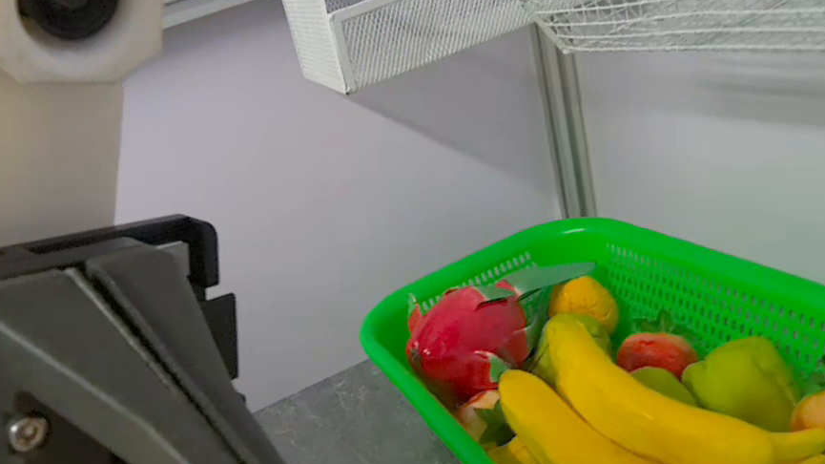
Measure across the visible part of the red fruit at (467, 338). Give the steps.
Physical span ≈ 8.3 cm
Edge pixels: (447, 292), (489, 388)
Apparent span = √((489 - 447)² + (388 - 292)²) = 105 px
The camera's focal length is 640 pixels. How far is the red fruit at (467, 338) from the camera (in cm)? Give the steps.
Distance = focal length × physical span / apparent span = 640 × 8.3 / 105 = 50.6 cm
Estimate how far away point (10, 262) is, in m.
0.140
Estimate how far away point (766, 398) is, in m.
0.412
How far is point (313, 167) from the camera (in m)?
0.680
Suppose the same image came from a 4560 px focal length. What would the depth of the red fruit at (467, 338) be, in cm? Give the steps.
Distance = focal length × physical span / apparent span = 4560 × 8.3 / 105 = 360.5 cm
